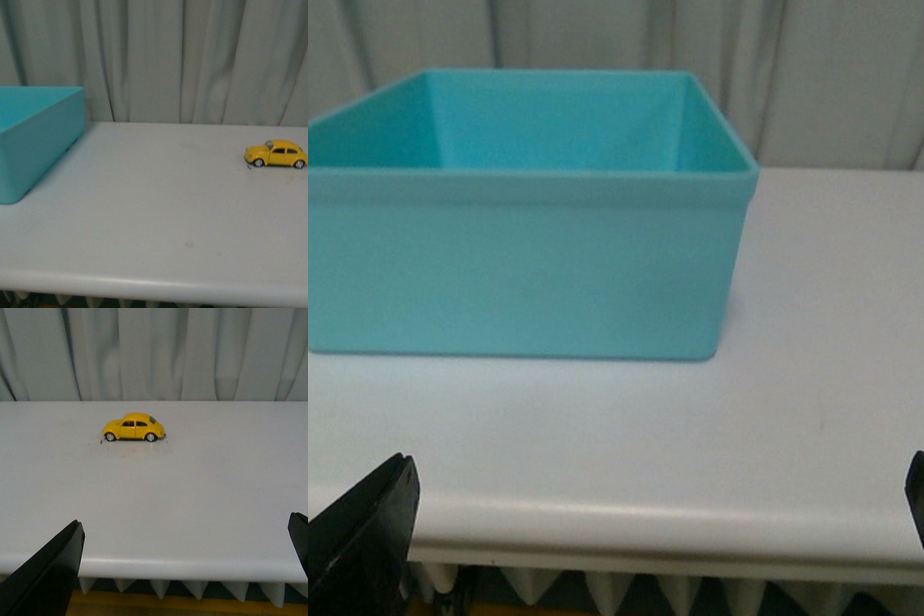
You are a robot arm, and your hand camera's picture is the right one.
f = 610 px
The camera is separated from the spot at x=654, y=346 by 13.4 in.
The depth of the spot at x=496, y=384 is 12.8 in.
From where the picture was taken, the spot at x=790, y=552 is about 9.7 in away.
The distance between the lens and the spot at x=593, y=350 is 13.4 in.
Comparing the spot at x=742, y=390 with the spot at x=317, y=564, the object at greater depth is the spot at x=742, y=390.
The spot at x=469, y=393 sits 12.5 in from the camera.
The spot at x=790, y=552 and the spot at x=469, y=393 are 6.8 in apart.
